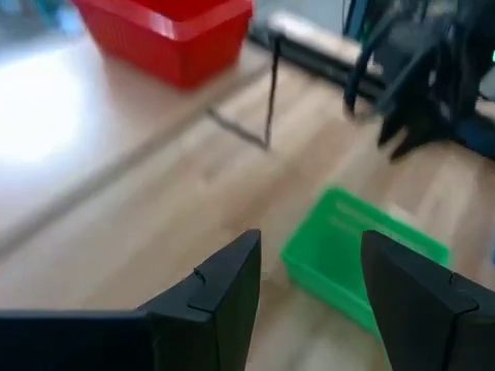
Q: Say whether the red basket @ x=187, y=49 appears up or down from the green basket @ x=322, y=248 in the image.
A: up
Q: Where is the green basket @ x=322, y=248 relative to the red basket @ x=187, y=49 in the image, left or right?
A: right
Q: Is 420 millimeters forward too short, in the sense that the gripper's fingertips would stop short of the red basket @ x=187, y=49? (yes/no)
A: no
